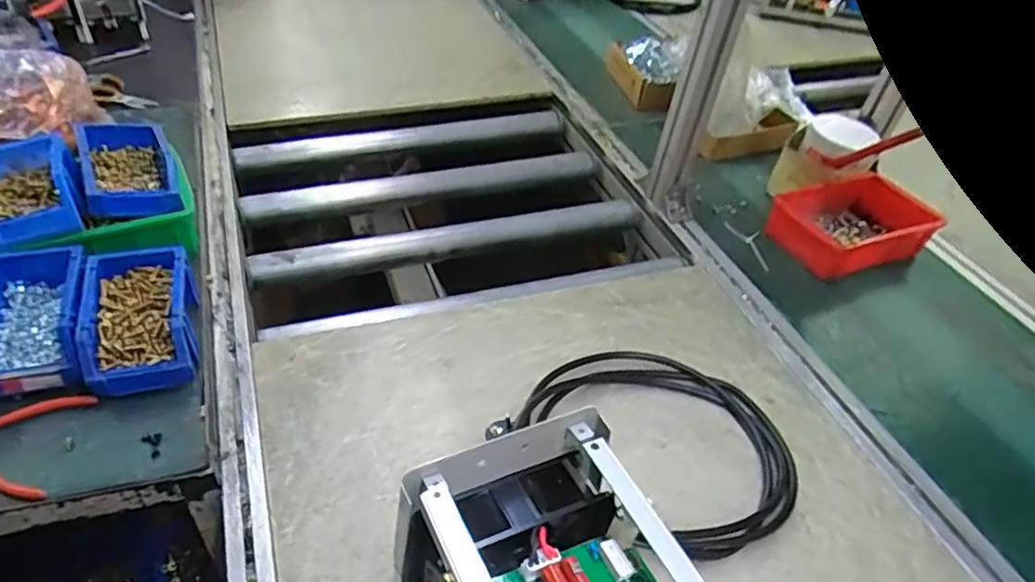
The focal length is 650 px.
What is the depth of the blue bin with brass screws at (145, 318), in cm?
69.7
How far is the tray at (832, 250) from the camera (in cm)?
91.5
